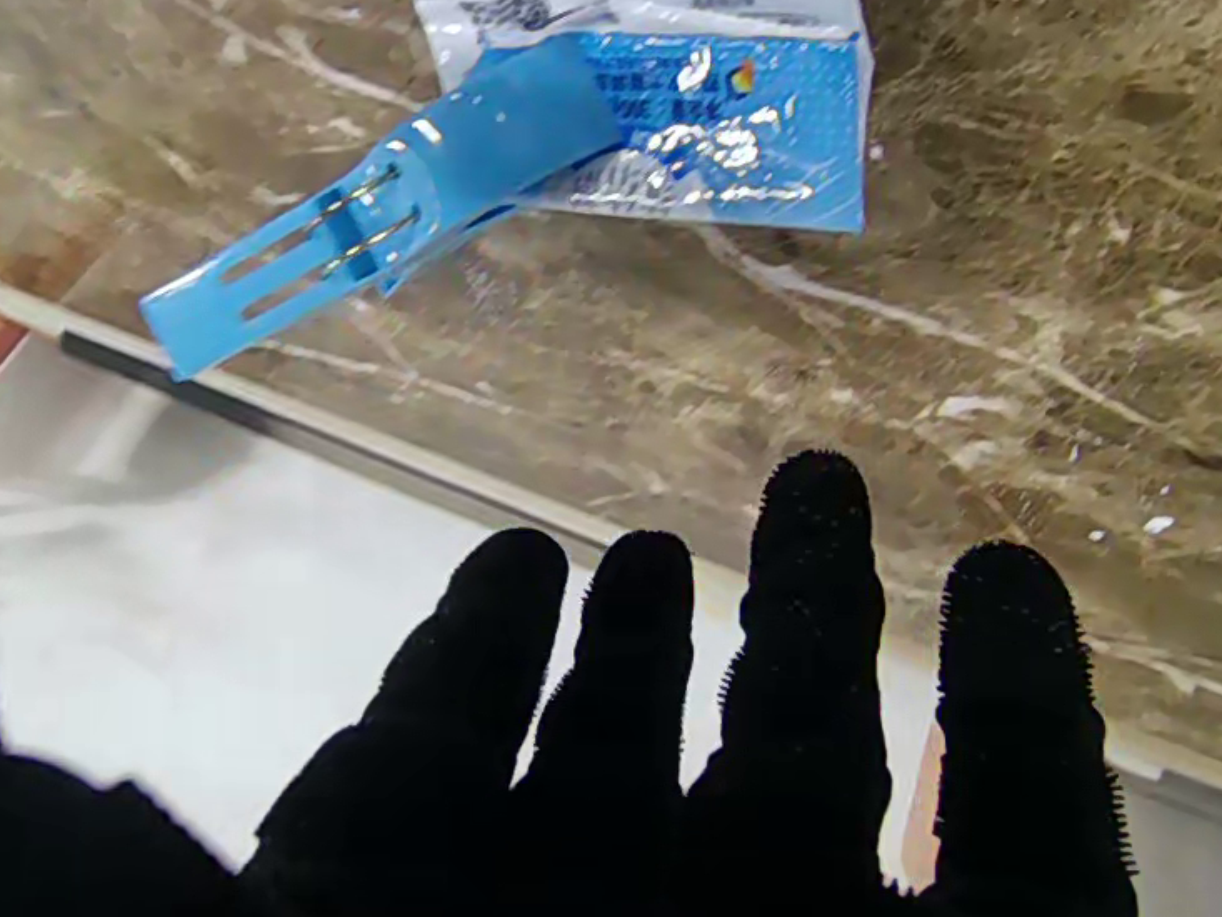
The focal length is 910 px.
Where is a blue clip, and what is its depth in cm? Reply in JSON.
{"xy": [525, 119], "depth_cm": 21.1}
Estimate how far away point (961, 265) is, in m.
0.233
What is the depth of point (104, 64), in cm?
34.0
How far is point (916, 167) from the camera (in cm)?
21.5
